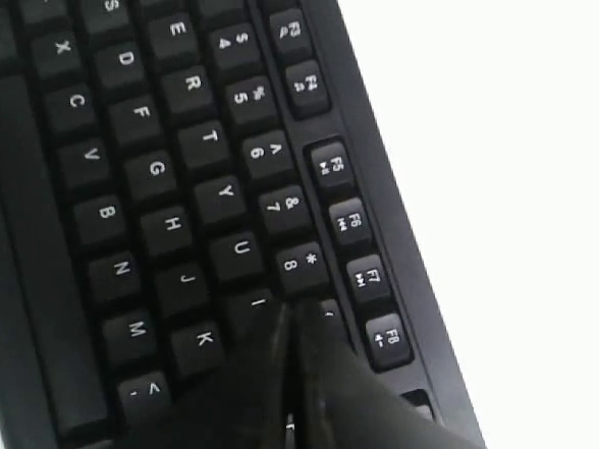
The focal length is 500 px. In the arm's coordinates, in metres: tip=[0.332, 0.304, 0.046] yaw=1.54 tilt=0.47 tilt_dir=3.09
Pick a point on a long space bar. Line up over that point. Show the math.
Long space bar: at (60, 328)
Where the gripper would land: (286, 345)
Error right in the picture ≈ -0.069 m
Error up in the picture ≈ 0.005 m
Picture right, in the arm's axes = (cos(yaw), sin(yaw)) = (cos(1.54), sin(1.54)) = (0.031, 1.000)
Picture up, in the arm's axes = (-sin(yaw), cos(yaw)) = (-1.000, 0.031)
Move = error right × picture right + error up × picture up = -0.069 × (0.031, 1.000) + 0.005 × (-1.000, 0.031) = (-0.007, -0.069) m
New position = tip + move = (0.332, 0.304) + (-0.007, -0.069) = (0.325, 0.235) m
Distance to move = √((-0.007)² + (-0.069)²) = 0.069 m
Lined up to begin with (within 0.02 m)? 0.069 ≥ 0.02, so no
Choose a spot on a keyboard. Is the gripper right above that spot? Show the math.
Keyboard: at (176, 172)
Where the gripper would land: (286, 345)
Error right in the picture ≈ -0.037 m
Error up in the picture ≈ 0.055 m
Picture right, in the arm's axes = (cos(yaw), sin(yaw)) = (cos(1.54), sin(1.54)) = (0.031, 1.000)
Picture up, in the arm's axes = (-sin(yaw), cos(yaw)) = (-1.000, 0.031)
Move = error right × picture right + error up × picture up = -0.037 × (0.031, 1.000) + 0.055 × (-1.000, 0.031) = (-0.056, -0.035) m
New position = tip + move = (0.332, 0.304) + (-0.056, -0.035) = (0.276, 0.269) m
Distance to move = √((-0.056)² + (-0.035)²) = 0.066 m
Lined up (within 0.02 m)? 0.066 ≥ 0.02, so no
